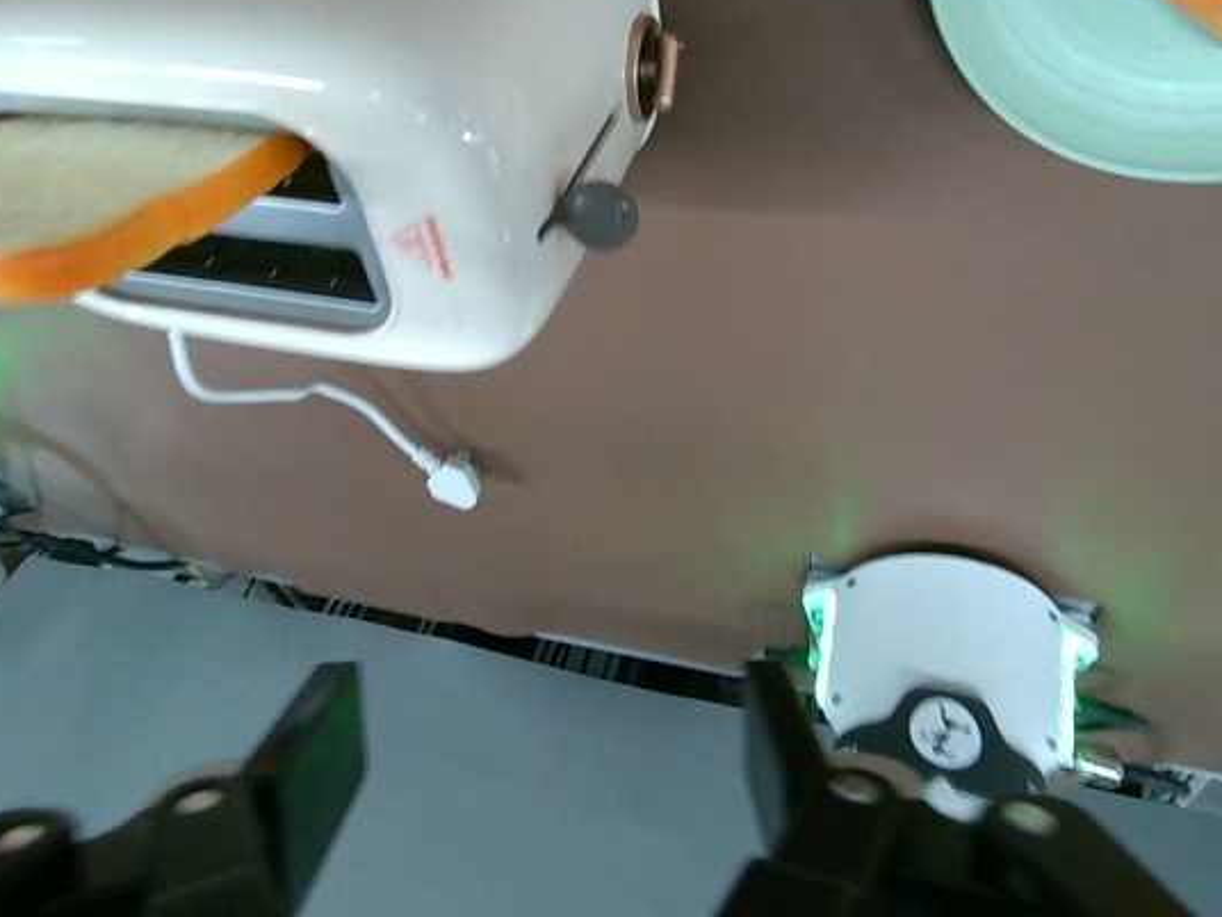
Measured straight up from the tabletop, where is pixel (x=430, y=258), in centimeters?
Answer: 16.3cm.
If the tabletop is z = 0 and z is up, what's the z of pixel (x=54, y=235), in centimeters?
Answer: 21.5cm.
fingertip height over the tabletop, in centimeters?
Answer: 28.5cm.
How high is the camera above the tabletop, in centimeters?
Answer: 34.6cm.
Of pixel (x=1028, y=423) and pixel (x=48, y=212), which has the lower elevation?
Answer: Pixel (x=1028, y=423).
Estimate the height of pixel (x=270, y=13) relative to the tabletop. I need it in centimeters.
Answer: 14.4cm.
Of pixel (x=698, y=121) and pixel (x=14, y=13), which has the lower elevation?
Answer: Pixel (x=698, y=121).
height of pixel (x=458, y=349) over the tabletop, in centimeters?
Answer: 16.3cm.
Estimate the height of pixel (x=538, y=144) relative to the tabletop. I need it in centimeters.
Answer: 13.5cm.
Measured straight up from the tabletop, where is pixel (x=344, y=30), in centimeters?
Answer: 14.6cm.
